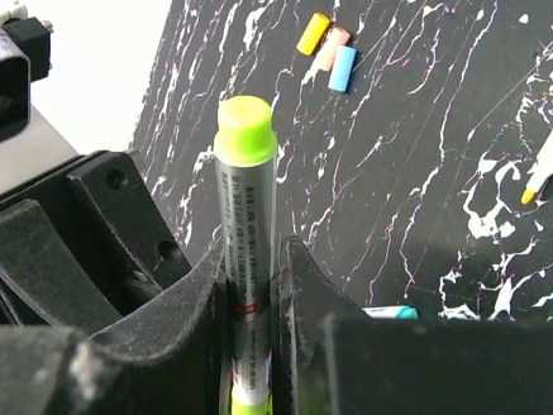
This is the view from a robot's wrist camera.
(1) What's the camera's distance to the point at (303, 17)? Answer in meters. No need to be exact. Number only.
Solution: 0.40
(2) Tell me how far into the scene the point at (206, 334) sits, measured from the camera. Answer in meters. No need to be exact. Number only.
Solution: 0.07
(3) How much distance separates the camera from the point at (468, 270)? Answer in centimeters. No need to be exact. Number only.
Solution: 25
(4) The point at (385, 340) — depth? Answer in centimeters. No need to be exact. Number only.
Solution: 3
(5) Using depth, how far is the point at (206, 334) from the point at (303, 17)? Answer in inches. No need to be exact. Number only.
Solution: 15
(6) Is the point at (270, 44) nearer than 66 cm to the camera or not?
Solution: Yes
